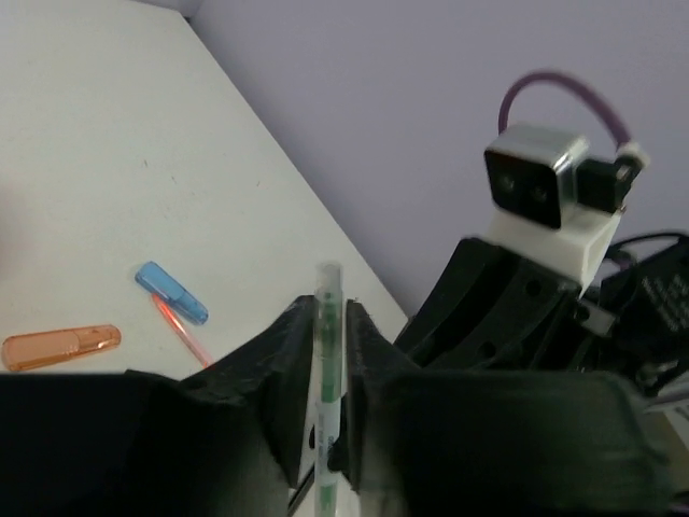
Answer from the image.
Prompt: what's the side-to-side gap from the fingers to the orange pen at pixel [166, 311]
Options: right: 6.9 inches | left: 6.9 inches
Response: left: 6.9 inches

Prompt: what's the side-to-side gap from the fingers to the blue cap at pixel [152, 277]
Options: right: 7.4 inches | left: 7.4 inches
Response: left: 7.4 inches

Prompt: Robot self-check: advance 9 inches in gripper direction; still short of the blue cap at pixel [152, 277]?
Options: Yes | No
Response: No

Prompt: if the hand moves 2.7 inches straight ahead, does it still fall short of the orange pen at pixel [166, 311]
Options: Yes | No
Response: Yes

